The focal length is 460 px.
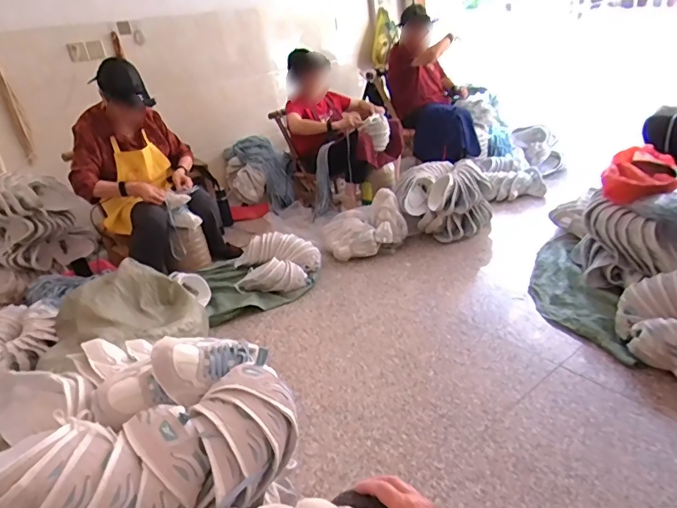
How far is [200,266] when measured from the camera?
6.669ft

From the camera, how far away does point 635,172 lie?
1.58 meters

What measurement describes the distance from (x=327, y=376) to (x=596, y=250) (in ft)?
3.49

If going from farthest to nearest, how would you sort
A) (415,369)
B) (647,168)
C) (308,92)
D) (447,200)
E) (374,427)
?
(308,92)
(447,200)
(647,168)
(415,369)
(374,427)

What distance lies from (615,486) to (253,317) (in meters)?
1.19

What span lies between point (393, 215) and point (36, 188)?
5.110ft

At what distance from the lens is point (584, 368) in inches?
51.08

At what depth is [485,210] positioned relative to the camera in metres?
2.19

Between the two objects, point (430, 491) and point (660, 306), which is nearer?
point (430, 491)

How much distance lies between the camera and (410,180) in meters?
2.18

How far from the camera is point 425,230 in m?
2.18

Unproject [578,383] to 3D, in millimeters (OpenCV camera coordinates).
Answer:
(657, 354, 1265)

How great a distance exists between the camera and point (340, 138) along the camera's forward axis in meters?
2.39

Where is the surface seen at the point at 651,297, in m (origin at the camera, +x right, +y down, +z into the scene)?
(0.886, 0.122, 1.308)

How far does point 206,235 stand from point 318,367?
889mm

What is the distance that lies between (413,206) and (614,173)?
32.08 inches

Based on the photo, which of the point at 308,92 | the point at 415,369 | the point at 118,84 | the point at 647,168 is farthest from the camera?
the point at 308,92

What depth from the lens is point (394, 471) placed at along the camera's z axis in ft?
3.55

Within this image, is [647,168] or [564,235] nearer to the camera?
[647,168]

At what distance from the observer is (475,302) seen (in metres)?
1.66

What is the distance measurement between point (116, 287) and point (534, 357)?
128.3 centimetres

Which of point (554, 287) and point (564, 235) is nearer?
point (554, 287)

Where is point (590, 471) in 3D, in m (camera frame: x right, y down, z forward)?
(0.565, 0.490, 1.038)
